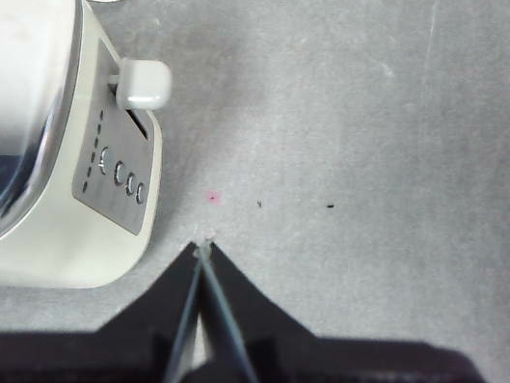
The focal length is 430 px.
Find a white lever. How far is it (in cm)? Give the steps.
Pixel: (145, 80)
Edge pixels: (118, 83), (171, 83)
Size in pixels = 171 − 118 = 53 px
Real size ≈ 2.8 cm
Depth = focal length × real size / size in pixels = 430 × 2.8 / 53 = 22.7 cm
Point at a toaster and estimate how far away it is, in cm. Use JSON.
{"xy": [26, 133], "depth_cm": 17.7}
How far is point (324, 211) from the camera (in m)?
0.330
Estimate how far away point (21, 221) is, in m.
0.174
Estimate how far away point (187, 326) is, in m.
0.094
